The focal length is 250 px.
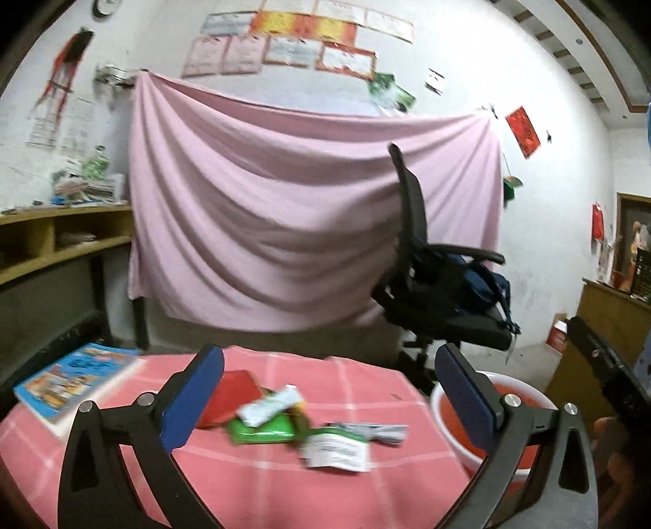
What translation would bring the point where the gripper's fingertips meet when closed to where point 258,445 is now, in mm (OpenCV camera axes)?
(-69, 137, 72)

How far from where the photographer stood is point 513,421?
0.161ft

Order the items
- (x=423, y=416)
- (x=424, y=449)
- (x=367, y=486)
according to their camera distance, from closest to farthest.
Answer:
(x=367, y=486)
(x=424, y=449)
(x=423, y=416)

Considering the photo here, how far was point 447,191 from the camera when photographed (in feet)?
3.48

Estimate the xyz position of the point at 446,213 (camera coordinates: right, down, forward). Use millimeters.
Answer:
(578, -296, 1084)

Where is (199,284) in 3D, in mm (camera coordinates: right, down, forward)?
(-517, 39, 928)

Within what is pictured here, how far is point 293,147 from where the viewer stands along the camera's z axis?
2.947 feet

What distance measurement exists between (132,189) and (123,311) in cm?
64.0

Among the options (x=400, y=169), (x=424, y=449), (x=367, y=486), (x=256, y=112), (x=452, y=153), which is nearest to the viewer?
(x=367, y=486)

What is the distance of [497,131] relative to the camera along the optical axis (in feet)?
3.33

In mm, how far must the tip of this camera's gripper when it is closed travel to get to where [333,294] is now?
940

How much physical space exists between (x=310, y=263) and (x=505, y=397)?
977 millimetres

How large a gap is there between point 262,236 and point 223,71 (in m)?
0.84

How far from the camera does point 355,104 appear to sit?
94.3 centimetres

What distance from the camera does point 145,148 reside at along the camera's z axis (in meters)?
0.74

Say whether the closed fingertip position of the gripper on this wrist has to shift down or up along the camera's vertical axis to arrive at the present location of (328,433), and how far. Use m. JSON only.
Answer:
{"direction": "down", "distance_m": 0.123}

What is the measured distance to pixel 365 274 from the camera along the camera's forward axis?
107.2 centimetres

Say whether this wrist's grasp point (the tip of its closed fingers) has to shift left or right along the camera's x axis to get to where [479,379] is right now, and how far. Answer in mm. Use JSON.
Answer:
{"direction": "right", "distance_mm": 56}

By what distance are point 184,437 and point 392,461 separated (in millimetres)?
227

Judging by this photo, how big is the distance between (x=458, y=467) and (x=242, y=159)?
1094 mm

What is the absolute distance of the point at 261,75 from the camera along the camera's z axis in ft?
2.76

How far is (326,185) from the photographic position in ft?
3.23

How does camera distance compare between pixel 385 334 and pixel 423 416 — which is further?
pixel 385 334

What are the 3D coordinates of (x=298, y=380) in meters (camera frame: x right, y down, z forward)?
(-0.038, 0.145, 0.320)

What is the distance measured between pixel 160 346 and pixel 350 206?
1.13 m

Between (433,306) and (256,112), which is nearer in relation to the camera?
(433,306)

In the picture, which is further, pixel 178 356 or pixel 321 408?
pixel 178 356
